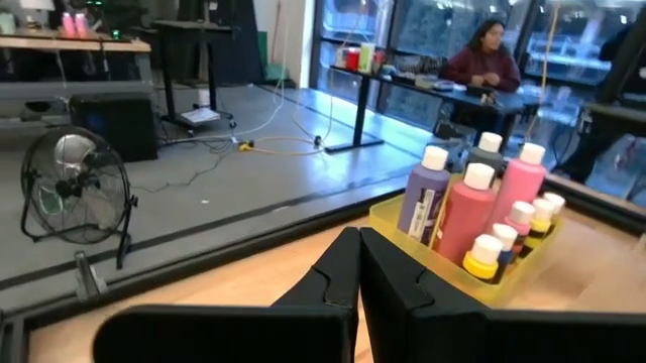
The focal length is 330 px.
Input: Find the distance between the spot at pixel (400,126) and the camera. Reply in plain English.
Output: 4.12 m or so.
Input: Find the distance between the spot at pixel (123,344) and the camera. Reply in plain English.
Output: 0.04 m or so.
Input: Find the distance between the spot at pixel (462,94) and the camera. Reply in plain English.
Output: 2.10 m or so.
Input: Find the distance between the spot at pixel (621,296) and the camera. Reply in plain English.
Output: 0.44 m or so.
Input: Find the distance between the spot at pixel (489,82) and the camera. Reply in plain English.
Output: 2.55 m or so.
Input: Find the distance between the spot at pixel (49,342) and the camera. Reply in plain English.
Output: 0.30 m or so.
